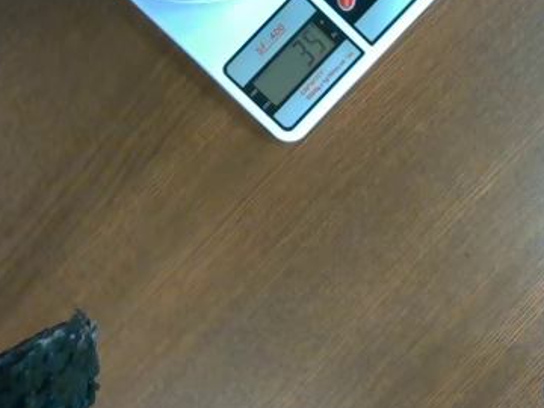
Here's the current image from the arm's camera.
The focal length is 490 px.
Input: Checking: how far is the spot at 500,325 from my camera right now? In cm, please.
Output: 29.0
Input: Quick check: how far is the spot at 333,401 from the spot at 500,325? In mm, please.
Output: 113
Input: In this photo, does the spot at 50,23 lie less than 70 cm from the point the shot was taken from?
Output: Yes
